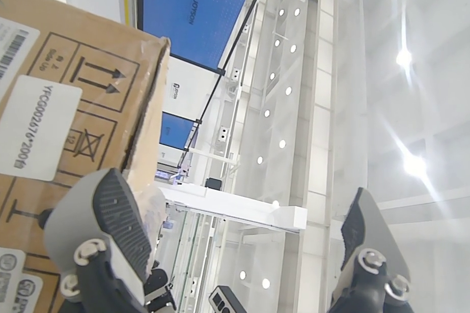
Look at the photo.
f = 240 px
What's the grasp width for the white rectangular label at <30, 138>? I need it in millimetres. -> 28
What is the distance between the camera and the white rectangular label at <30, 138>? I need it in millimetres. -> 106
What's the distance between the white rectangular label at <30, 138> and the cardboard box at <86, 51>? I need it in millimetres. -> 53
